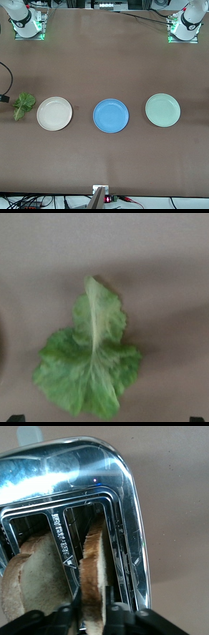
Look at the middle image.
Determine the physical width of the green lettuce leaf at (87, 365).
10.9 centimeters
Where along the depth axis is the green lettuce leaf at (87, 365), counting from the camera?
32.1 centimeters
